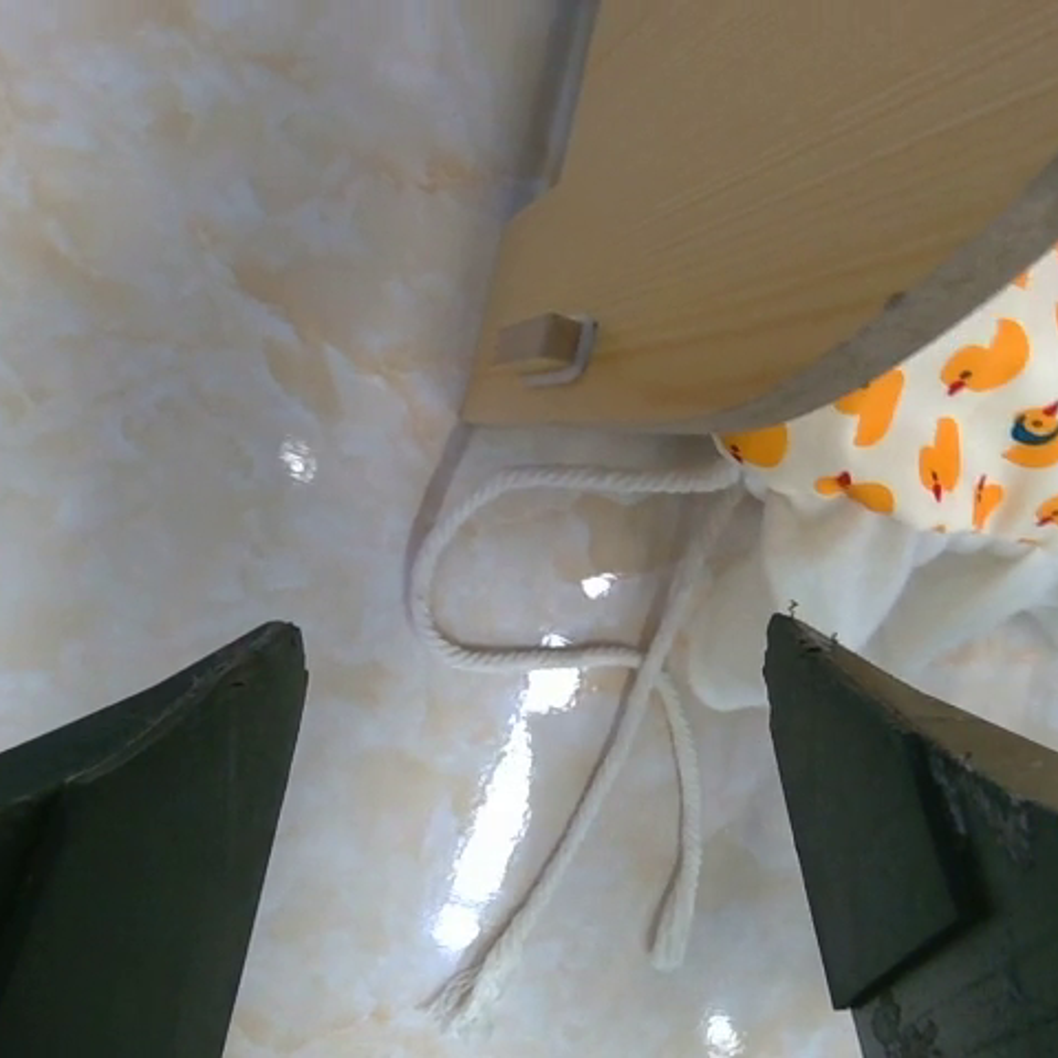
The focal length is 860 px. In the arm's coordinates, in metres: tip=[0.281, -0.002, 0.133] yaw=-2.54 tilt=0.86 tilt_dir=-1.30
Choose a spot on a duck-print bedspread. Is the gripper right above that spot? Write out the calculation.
Duck-print bedspread: at (1054, 424)
Going straight down, the gripper lands at: (398, 567)
Gap right in the picture ≈ 0.105 m
Gap up in the picture ≈ 0.037 m
Picture right, in the arm's axes = (cos(yaw), sin(yaw)) = (cos(-2.54), sin(-2.54)) = (-0.824, -0.566)
Picture up, in the arm's axes = (-sin(yaw), cos(yaw)) = (0.566, -0.824)
Move = gap right × picture right + gap up × picture up = 0.105 × (-0.824, -0.566) + 0.037 × (0.566, -0.824) = (-0.066, -0.090) m
New position = tip + move = (0.281, -0.002) + (-0.066, -0.090) = (0.215, -0.092) m
Length of the move = √((-0.066)² + (-0.090)²) = 0.112 m
Lined up (within 0.02 m)? 0.112 ≥ 0.02, so no
